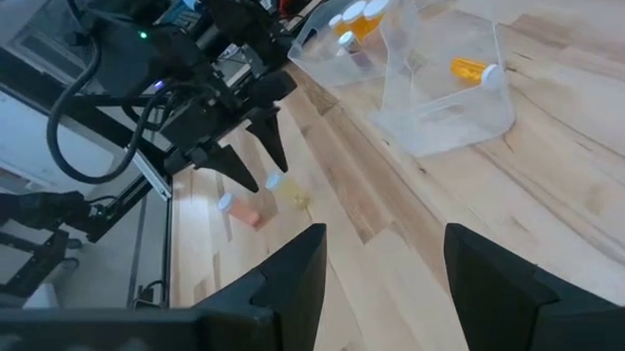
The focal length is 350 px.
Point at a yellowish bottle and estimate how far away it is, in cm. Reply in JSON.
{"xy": [282, 184], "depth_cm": 53.4}
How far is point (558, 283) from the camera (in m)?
0.065
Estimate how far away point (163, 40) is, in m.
0.333
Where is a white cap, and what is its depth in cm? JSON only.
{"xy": [353, 11], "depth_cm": 55.8}
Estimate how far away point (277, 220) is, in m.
0.498
